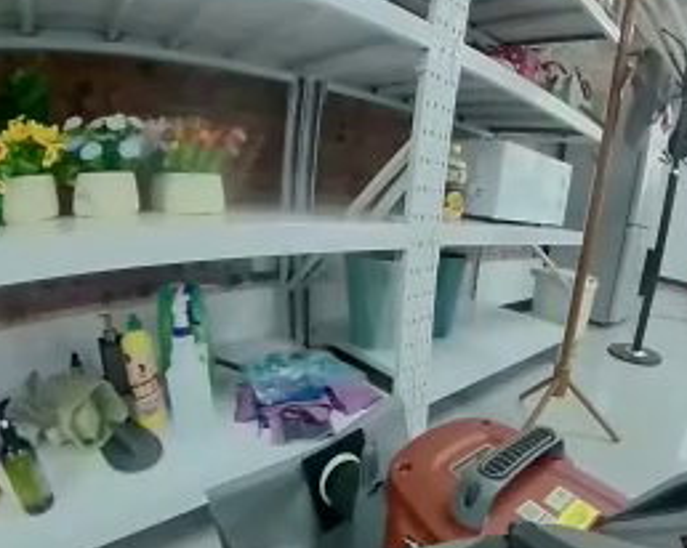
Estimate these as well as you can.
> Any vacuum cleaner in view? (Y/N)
Y
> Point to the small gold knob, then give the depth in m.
I can't find the small gold knob in this picture.
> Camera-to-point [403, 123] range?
around 1.63 m
